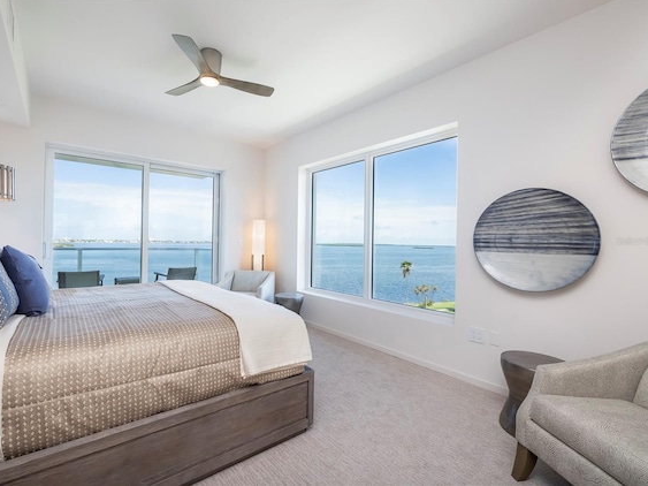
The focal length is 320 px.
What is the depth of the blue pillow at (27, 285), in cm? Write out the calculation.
Endpoints: (14, 247), (35, 316)
Actual size: about 41.0 cm
Size in pixels = sqrt((35 - 14)^2 + (316 - 247)^2) = 72 px
Distance = focal length * actual size / size in pixels = 320 * 41.0 / 72 = 182.2 cm
